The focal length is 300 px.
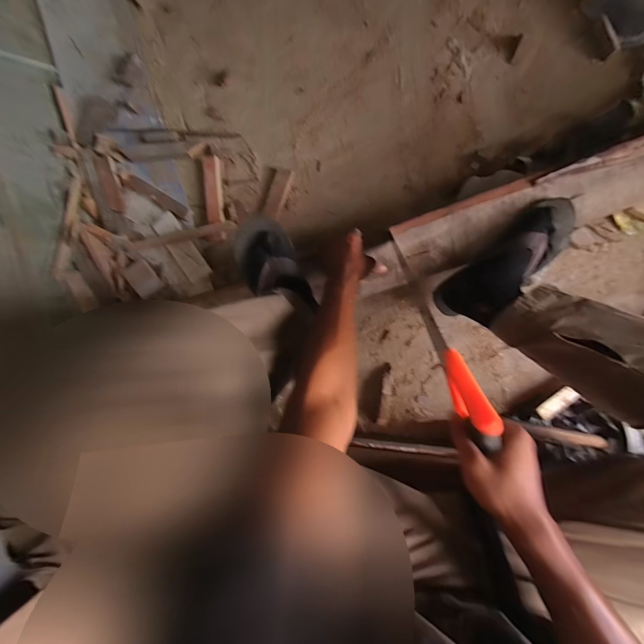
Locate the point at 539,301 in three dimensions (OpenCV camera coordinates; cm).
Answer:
(34.0, -3.1, 47.1)

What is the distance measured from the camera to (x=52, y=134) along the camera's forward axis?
743mm

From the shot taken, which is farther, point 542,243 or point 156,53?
point 156,53

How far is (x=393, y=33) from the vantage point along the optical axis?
2.206ft

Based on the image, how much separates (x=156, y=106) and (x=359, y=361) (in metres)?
0.79

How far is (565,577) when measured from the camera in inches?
10.25

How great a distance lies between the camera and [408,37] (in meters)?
0.67

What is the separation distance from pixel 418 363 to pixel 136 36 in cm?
104.4

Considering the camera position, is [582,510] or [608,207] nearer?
[582,510]

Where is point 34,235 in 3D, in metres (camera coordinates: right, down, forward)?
(-0.657, -0.197, 0.690)

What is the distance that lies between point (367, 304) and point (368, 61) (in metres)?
0.55

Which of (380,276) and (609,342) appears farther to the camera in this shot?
(380,276)

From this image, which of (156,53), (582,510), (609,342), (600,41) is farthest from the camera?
(156,53)

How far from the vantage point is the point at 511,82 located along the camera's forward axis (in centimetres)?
64.9

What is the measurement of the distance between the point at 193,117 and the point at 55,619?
108.8 cm

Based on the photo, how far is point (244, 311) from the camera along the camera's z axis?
0.37 m

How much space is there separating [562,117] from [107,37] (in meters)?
1.07

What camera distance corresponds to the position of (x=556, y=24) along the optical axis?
2.058 ft

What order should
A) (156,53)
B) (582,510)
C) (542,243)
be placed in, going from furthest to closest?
(156,53)
(542,243)
(582,510)

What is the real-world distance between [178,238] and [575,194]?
2.688ft

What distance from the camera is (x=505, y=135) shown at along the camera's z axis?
2.099 ft

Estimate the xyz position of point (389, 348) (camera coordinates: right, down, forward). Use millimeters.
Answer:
(155, 62, 696)

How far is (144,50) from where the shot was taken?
0.74 m
